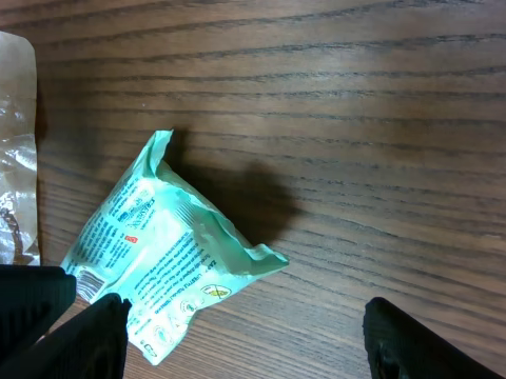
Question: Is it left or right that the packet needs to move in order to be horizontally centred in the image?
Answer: right

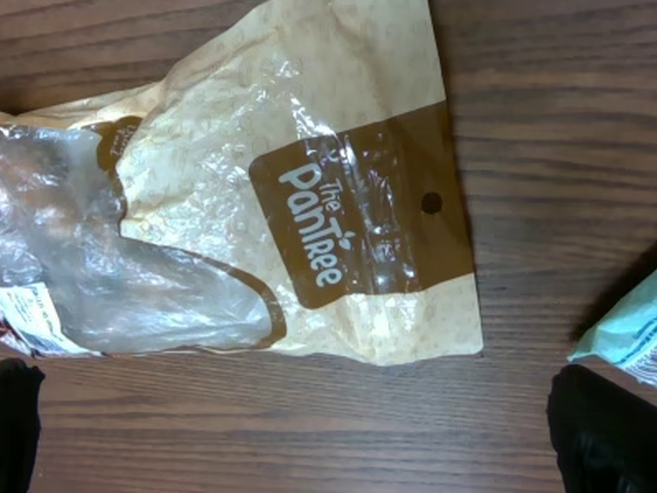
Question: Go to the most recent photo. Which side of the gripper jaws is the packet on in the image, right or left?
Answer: left

